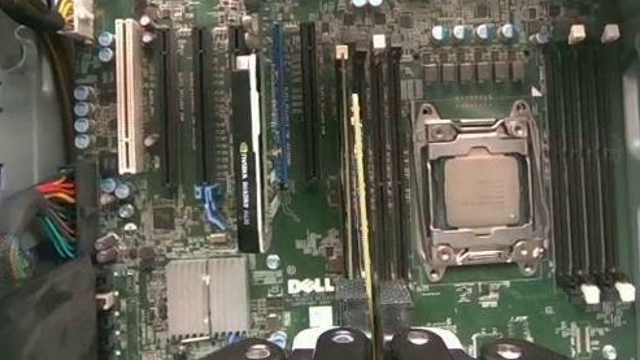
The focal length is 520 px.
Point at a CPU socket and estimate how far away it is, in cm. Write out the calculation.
Position in the image: (477, 167)
Edges: (479, 120), (481, 263)
Span in the image = √((481 - 479)² + (263 - 120)²) = 143 px
Actual span ≈ 8.2 cm
Depth = focal length · actual span / span in the image = 520 · 8.2 / 143 = 29.8 cm
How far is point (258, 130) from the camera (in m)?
0.228
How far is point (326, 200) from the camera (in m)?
0.298
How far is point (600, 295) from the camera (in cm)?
28.8
